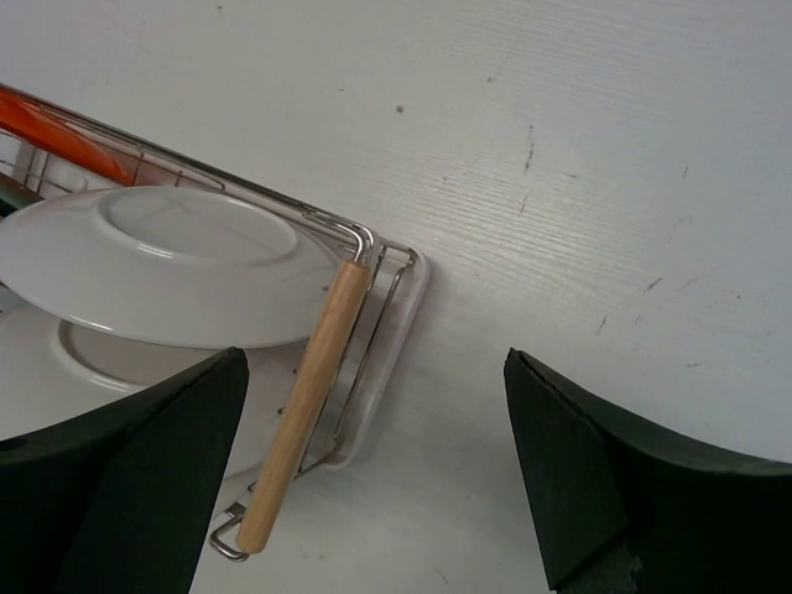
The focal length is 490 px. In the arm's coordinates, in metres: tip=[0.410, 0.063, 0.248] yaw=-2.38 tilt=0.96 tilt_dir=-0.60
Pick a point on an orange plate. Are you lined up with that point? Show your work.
Orange plate: at (22, 118)
Where the gripper would land if it went straight down: (477, 339)
Offset right in the picture ≈ -0.273 m
Offset up in the picture ≈ 0.144 m
Picture right, in the arm's axes = (cos(yaw), sin(yaw)) = (cos(-2.38), sin(-2.38)) = (-0.724, -0.690)
Picture up, in the arm's axes = (-sin(yaw), cos(yaw)) = (0.690, -0.724)
Move = offset right × picture right + offset up × picture up = -0.273 × (-0.724, -0.690) + 0.144 × (0.690, -0.724) = (0.297, 0.084) m
Target = tip + move = (0.410, 0.063) + (0.297, 0.084) = (0.707, 0.147) m
Distance to move = √(0.297² + 0.084²) = 0.309 m
Lined up (within 0.02 m)? 0.309 ≥ 0.02, so no
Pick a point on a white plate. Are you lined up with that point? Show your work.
White plate: at (177, 266)
Where the gripper would land if it went straight down: (477, 339)
Offset right in the picture ≈ -0.120 m
Offset up in the picture ≈ 0.038 m
Picture right, in the arm's axes = (cos(yaw), sin(yaw)) = (cos(-2.38), sin(-2.38)) = (-0.724, -0.690)
Picture up, in the arm's axes = (-sin(yaw), cos(yaw)) = (0.690, -0.724)
Move = offset right × picture right + offset up × picture up = -0.120 × (-0.724, -0.690) + 0.038 × (0.690, -0.724) = (0.113, 0.055) m
Target = tip + move = (0.410, 0.063) + (0.113, 0.055) = (0.523, 0.118) m
Distance to move = √(0.113² + 0.055²) = 0.126 m
Lined up (within 0.02 m)? 0.126 ≥ 0.02, so no
